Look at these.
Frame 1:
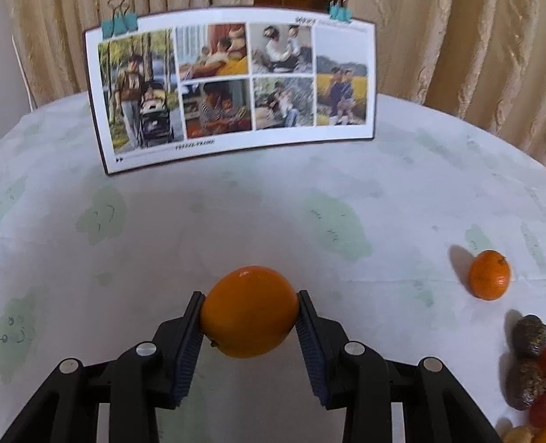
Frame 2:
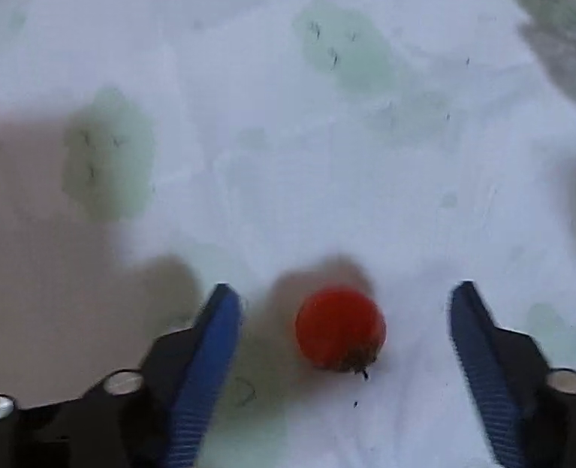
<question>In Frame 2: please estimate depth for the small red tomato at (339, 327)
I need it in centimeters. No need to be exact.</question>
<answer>13 centimetres</answer>
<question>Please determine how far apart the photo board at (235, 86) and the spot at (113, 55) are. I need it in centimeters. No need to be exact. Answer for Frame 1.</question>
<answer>11 centimetres</answer>
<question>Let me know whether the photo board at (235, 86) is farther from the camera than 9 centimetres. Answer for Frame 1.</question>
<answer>yes</answer>
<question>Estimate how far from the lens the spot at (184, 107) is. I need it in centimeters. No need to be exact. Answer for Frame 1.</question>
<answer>21 centimetres</answer>
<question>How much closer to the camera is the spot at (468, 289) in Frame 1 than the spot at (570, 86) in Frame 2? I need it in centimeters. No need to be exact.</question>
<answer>3 centimetres</answer>
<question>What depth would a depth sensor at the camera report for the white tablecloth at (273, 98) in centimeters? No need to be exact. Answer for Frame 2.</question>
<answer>19 centimetres</answer>
